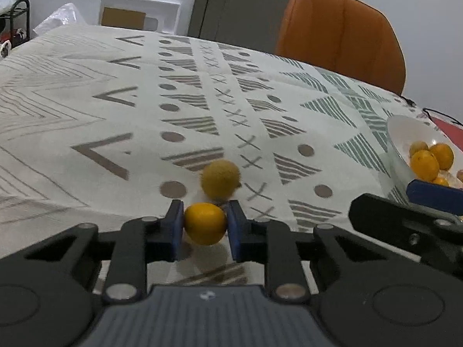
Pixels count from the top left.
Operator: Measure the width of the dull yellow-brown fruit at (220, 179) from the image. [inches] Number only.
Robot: 1.1
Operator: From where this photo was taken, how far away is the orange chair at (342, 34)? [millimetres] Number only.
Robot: 739
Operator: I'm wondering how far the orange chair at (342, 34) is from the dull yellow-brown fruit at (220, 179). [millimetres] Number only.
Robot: 749
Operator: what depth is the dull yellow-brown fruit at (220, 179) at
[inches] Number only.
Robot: 7.3
